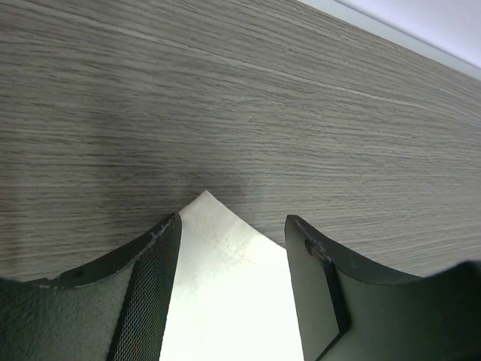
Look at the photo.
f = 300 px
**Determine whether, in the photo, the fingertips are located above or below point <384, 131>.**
below

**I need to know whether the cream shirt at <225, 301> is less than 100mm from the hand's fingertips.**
yes

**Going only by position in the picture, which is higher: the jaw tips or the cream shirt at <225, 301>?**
the jaw tips

